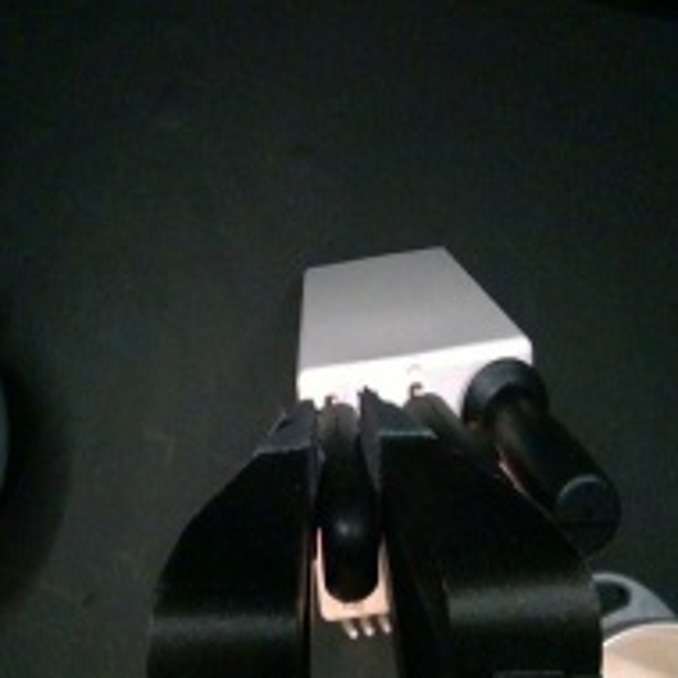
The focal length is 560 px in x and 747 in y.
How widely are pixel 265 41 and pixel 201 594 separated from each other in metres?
0.33

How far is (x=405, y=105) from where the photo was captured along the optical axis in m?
0.34

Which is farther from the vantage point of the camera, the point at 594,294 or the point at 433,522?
the point at 594,294

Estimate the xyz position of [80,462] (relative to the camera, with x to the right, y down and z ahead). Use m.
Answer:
(-0.145, 0.052, 0.305)

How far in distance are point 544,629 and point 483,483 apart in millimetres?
26

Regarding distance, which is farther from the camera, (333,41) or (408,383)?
(333,41)

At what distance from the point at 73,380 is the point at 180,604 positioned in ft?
0.92

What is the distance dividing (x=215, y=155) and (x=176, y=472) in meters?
0.15

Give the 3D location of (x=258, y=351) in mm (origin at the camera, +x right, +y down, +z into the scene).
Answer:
(-45, 5, 311)

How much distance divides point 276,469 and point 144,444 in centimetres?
22.3

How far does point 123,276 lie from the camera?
0.33 m

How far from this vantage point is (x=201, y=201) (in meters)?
0.34

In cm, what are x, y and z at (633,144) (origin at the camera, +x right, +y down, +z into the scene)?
(16.4, -8.1, 32.1)

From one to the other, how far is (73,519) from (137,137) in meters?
0.18

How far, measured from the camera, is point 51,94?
36.2 centimetres

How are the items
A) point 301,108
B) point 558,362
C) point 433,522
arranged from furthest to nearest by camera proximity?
point 301,108 → point 558,362 → point 433,522

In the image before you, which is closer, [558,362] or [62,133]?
[558,362]

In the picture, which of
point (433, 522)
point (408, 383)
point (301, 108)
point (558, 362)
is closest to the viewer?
point (433, 522)

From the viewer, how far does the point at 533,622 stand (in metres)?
0.07

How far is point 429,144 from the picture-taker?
331mm

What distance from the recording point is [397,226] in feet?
1.05

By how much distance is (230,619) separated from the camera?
69mm

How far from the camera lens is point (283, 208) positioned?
1.081ft
